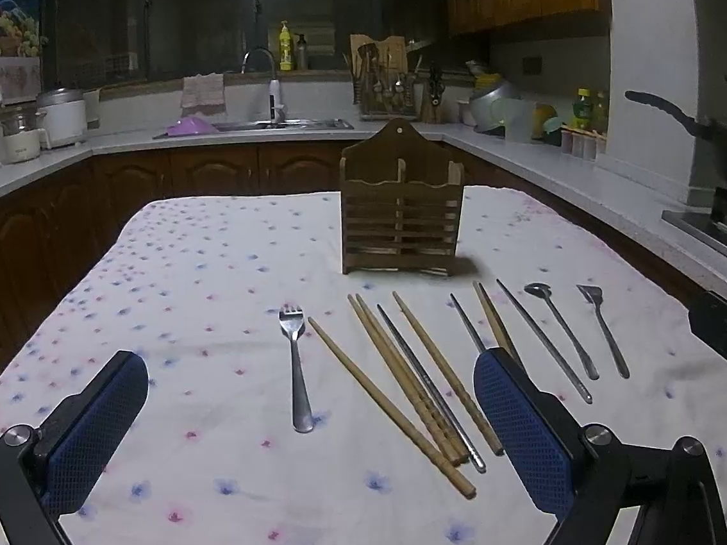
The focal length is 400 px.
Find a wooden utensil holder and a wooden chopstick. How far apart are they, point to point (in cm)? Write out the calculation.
Wooden utensil holder: at (399, 181), depth ≈ 44.1 cm
Wooden chopstick: at (435, 424), depth ≈ 25.3 cm
Offset in the image plane ≈ 20.0 cm
Depth offset = 44.1 − 25.3 = 18.8 cm
Straight-line distance = √(offset in the image plane² + depth offset²) = √(20.0² + 18.8²) = 27.4 cm
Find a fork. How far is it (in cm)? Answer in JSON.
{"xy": [293, 322], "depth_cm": 38.3}
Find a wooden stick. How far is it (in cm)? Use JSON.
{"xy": [371, 389], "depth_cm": 29.5}
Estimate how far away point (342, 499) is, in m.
0.202
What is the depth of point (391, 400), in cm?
28.3
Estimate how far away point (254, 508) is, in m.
0.196
